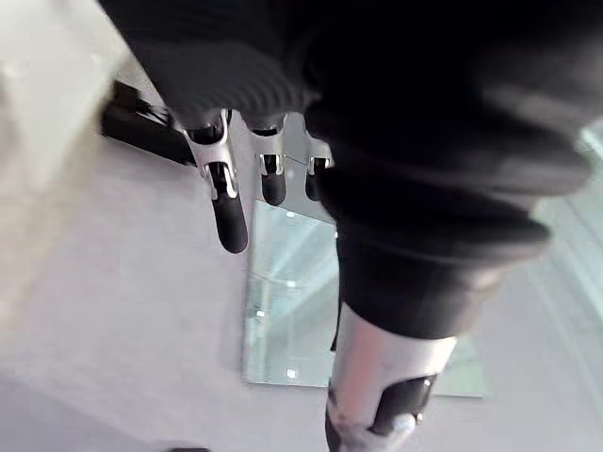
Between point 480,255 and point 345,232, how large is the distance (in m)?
0.034

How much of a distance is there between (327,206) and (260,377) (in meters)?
0.446

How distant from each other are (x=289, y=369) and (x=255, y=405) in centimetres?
7.8

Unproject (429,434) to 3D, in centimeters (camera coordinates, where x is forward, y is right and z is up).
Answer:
(50.2, 21.0, -35.2)

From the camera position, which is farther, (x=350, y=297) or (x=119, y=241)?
(x=119, y=241)

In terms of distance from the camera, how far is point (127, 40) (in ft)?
0.218

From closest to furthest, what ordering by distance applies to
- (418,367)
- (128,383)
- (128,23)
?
(128,23) < (418,367) < (128,383)

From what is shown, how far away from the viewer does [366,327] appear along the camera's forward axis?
8.5 cm

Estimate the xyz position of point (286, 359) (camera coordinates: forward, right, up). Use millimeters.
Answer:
(493, -40, -216)

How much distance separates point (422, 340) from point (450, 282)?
0.066 ft

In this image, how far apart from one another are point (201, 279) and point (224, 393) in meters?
0.181

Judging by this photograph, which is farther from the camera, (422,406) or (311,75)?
(422,406)

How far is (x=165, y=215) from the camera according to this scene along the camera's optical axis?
20.11 inches

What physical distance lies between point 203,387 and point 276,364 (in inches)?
4.75

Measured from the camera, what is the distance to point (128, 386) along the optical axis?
1.191 feet

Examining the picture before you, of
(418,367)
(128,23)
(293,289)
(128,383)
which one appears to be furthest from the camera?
(293,289)

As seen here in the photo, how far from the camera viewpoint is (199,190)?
581 millimetres

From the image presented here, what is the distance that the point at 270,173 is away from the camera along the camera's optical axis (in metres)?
0.166

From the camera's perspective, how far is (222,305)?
0.482m

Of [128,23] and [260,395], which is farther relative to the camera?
[260,395]

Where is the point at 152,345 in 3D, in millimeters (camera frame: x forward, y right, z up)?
(399, -221, -154)

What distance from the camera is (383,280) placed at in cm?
7.9

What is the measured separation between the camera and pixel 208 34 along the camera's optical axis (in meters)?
0.065
